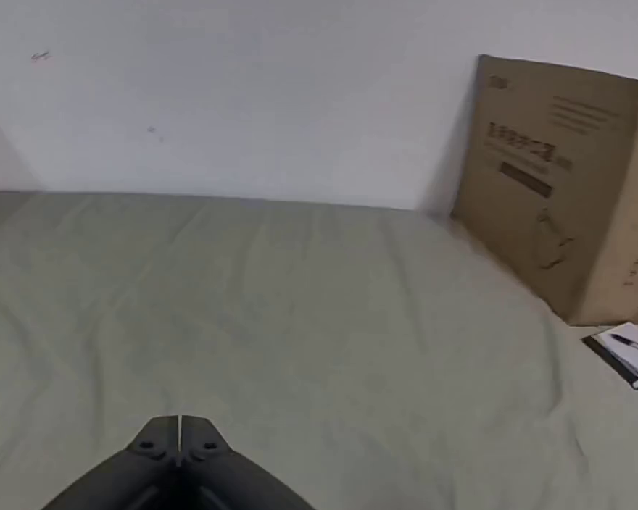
Could you estimate how far the spot at <545, 303> is from the camera?

85.6 cm

Tell me the distance between the camera and the spot at <43, 392>.

39.2 cm

Would you say the spot at <378, 181> is behind the spot at <284, 85>, depth-wise, from the camera's view? Yes or no?

yes

Between the spot at <378, 181> and the spot at <384, 218>, what's the distance?

12.9 cm

The spot at <43, 392> and the spot at <284, 85>: distance?

93.2 cm

What is the distance between the camera and the spot at <54, 180>?

99.5 cm

